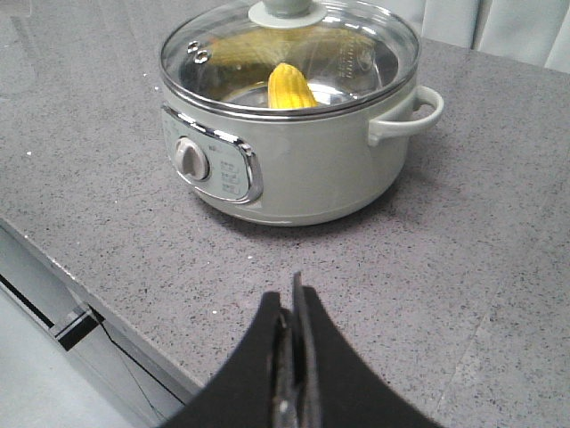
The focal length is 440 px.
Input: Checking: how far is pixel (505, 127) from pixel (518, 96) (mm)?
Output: Around 81 millimetres, point to point.
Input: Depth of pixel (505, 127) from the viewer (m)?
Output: Estimated at 0.540 metres.
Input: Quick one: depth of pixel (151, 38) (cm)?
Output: About 76.9 centimetres.
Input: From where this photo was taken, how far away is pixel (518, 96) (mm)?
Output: 588 millimetres or so.
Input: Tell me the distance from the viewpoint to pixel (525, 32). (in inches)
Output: Approximately 25.1 inches.
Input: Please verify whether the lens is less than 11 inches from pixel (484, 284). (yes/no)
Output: No.
